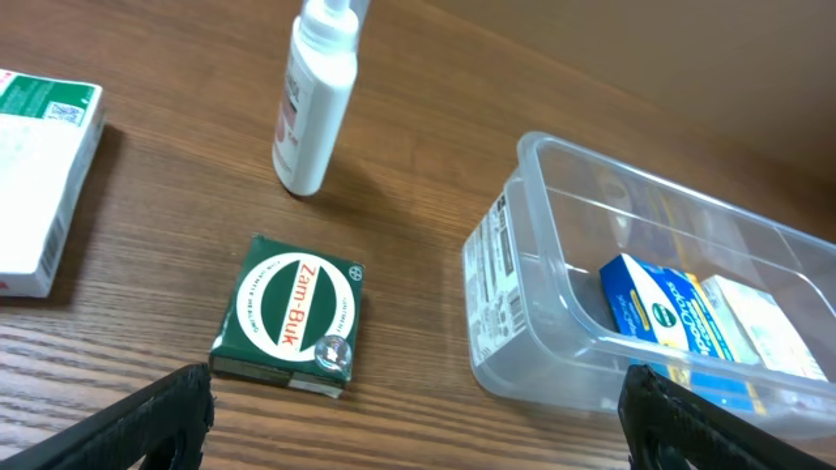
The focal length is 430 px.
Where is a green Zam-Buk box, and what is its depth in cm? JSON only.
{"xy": [282, 345], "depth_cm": 19.0}
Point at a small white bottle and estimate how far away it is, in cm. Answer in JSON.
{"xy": [320, 73], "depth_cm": 20.7}
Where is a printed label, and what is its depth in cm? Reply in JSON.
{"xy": [294, 106], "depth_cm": 22.6}
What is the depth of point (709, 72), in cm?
62.7
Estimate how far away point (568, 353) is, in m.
0.181
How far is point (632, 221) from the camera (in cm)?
30.5
